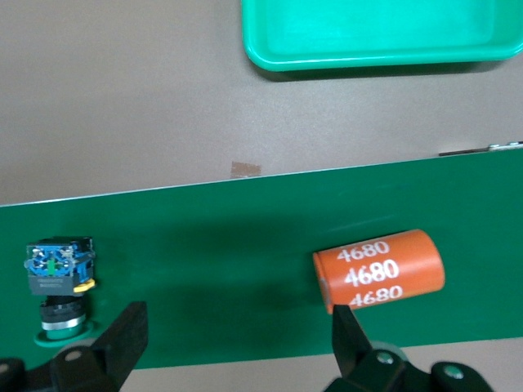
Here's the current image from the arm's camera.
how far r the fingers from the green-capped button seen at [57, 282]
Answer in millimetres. 160 millimetres
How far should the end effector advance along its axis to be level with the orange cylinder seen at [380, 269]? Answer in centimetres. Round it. 6 centimetres
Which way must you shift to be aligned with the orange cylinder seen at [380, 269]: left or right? right
